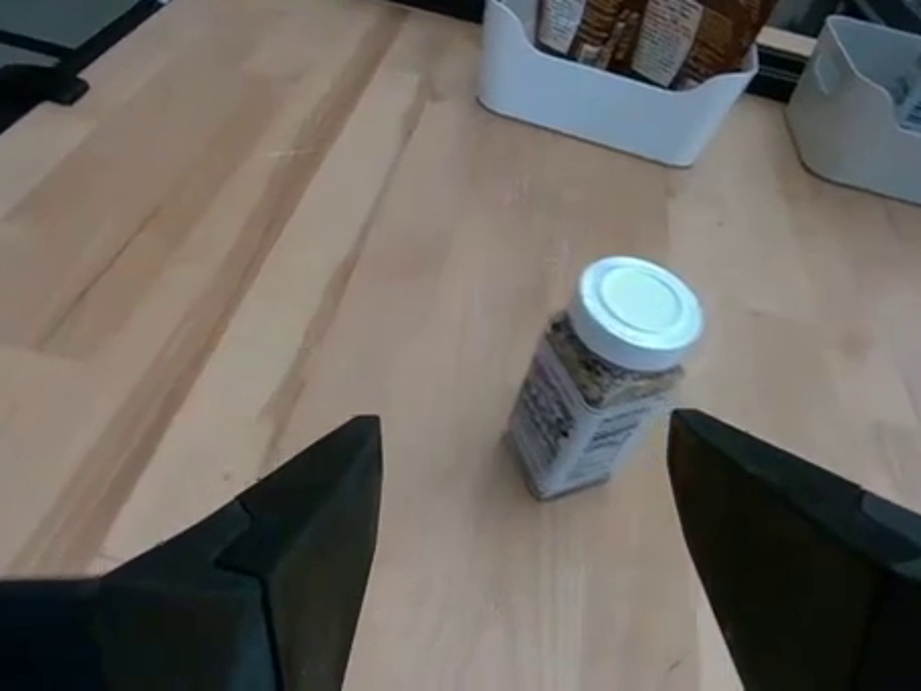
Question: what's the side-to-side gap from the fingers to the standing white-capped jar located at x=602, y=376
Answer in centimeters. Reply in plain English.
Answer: Relative to the jaws, the side-to-side position of the standing white-capped jar located at x=602, y=376 is 4.1 cm right.

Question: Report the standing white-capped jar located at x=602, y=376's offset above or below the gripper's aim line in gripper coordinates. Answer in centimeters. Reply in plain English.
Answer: For the arm to point straight at the standing white-capped jar located at x=602, y=376, its up/down shift in gripper coordinates is 4.1 cm down.

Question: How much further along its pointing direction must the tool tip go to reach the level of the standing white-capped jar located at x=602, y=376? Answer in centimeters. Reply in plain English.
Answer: The approach depth from the fingertips to the standing white-capped jar located at x=602, y=376 is about 11.5 cm.

